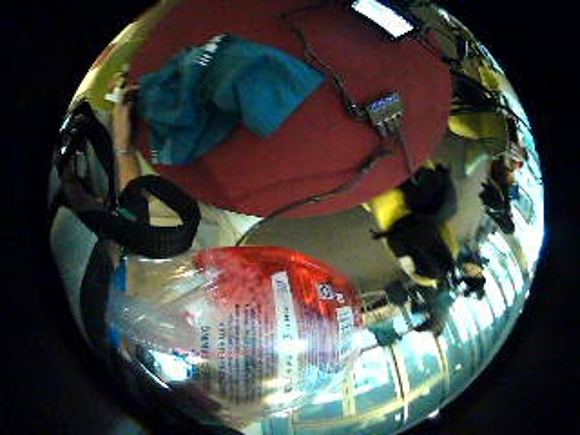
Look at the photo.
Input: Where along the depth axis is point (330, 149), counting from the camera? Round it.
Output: Around 0.23 m
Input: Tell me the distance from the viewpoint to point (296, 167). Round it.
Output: Around 0.25 m
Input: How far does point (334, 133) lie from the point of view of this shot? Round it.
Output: Around 0.22 m
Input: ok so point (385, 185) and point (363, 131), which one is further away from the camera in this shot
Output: Point (385, 185)
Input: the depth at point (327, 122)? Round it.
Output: Around 0.21 m
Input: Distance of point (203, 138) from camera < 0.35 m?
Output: Yes
